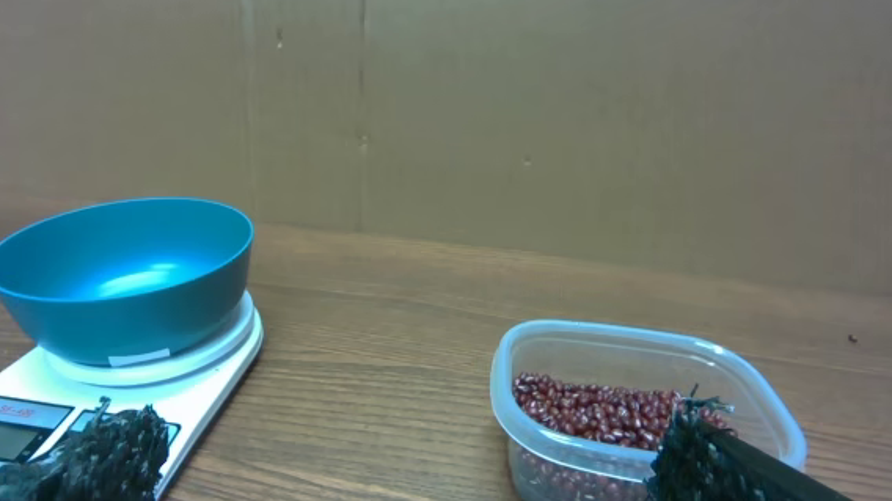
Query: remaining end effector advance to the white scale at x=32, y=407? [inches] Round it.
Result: 7 inches
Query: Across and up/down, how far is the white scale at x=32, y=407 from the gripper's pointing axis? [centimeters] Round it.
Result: 24 centimeters left, 15 centimeters down
